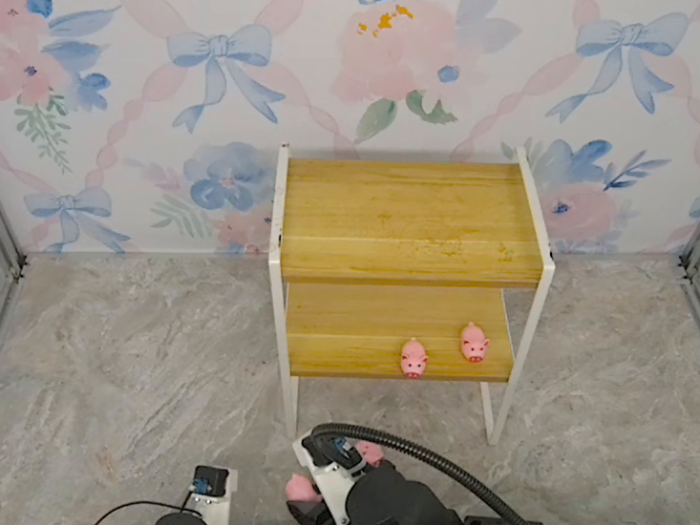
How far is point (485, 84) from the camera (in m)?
1.011
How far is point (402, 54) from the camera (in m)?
0.979
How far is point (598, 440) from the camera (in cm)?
100.4
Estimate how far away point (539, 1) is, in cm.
92.4
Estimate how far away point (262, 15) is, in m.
0.944
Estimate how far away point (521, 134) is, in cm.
107.3
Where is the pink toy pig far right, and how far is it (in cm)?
(475, 340), 88.4 cm
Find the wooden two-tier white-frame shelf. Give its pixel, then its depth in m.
(389, 269), 0.759 m
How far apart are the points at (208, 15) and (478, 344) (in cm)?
55.3
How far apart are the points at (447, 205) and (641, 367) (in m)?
0.476
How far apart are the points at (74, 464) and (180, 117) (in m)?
0.522
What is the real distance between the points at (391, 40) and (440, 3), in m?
0.078
